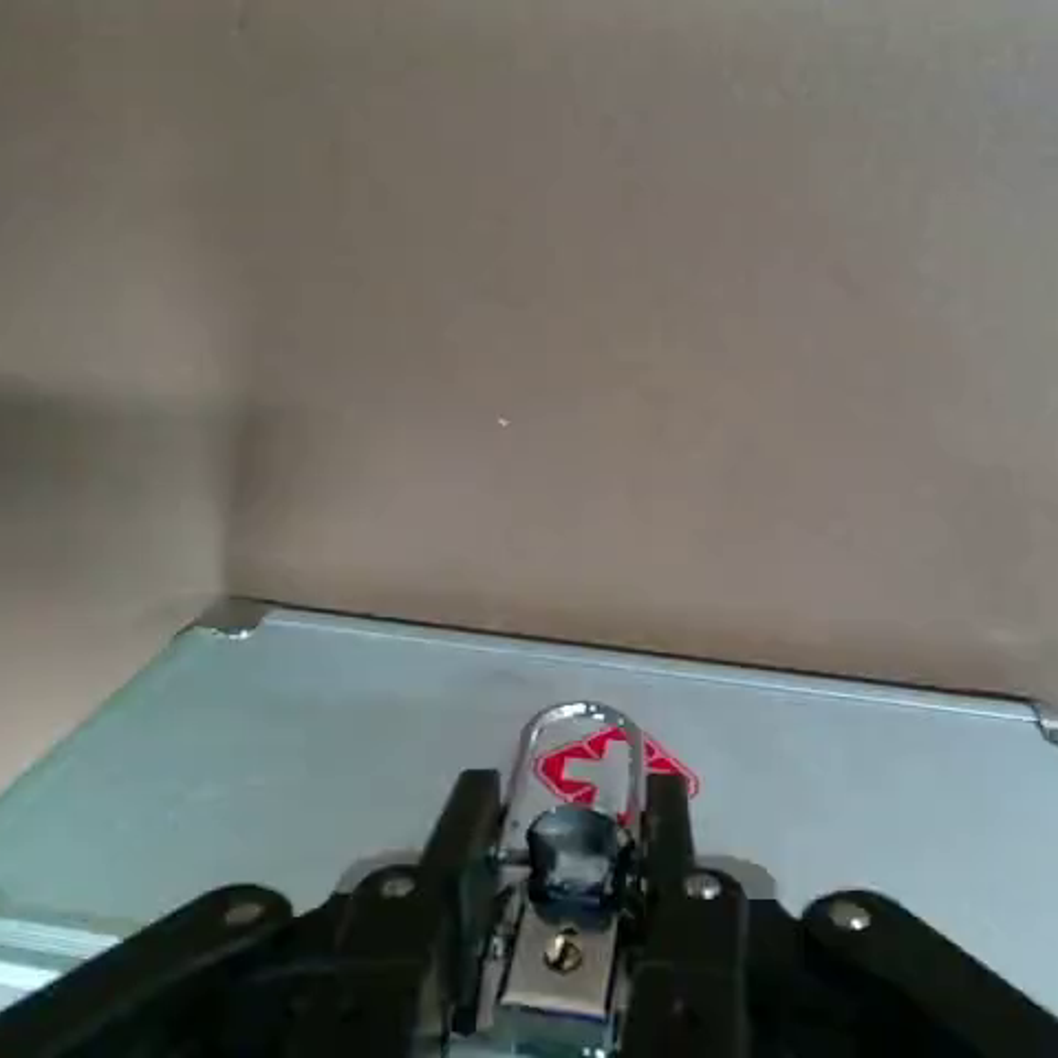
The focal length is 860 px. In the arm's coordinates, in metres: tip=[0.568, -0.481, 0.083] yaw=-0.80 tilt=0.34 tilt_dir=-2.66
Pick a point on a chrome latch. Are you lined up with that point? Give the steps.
Chrome latch: at (563, 953)
Spot straight below the gripper: (575, 818)
Gap right in the picture ≈ 0.004 m
Gap up in the picture ≈ 0.004 m
Picture right, in the arm's axes = (cos(yaw), sin(yaw)) = (cos(-0.80), sin(-0.80)) = (0.697, -0.717)
Picture up, in the arm's axes = (-sin(yaw), cos(yaw)) = (0.717, 0.697)
Move = gap right × picture right + gap up × picture up = 0.004 × (0.697, -0.717) + 0.004 × (0.717, 0.697) = (0.006, 0.000) m
Target = tip + move = (0.568, -0.481) + (0.006, 0.000) = (0.574, -0.481) m
Length of the move = √(0.006² + 0.000²) = 0.006 m
Lined up (within 0.02 m)? 0.006 < 0.02, so yes
